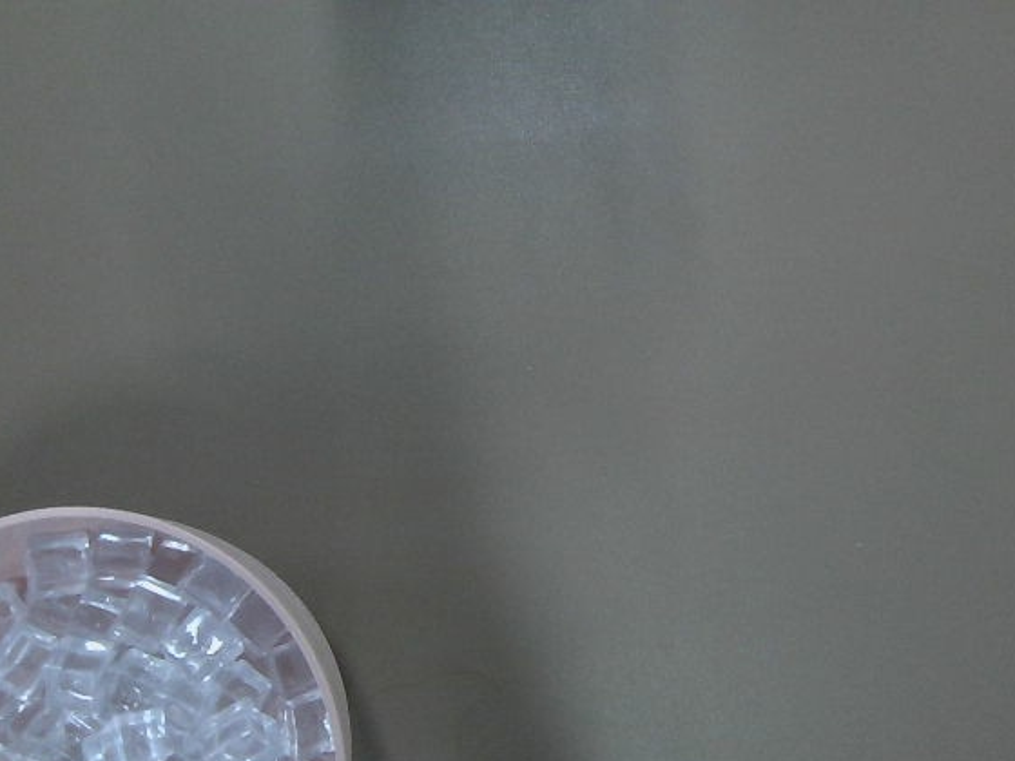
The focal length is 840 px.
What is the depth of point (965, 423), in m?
0.39
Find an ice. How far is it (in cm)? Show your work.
Pixel: (57, 557)
Edge pixels: (27, 567), (90, 562)
Span in pixels = √((90 − 27)² + (567 − 562)²) = 63 px
Real span ≈ 2.7 cm
Distance = focal length × real span ÷ span in pixels = 840 × 2.7 ÷ 63 = 36.0 cm
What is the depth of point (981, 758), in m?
0.39
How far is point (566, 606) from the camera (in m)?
0.40
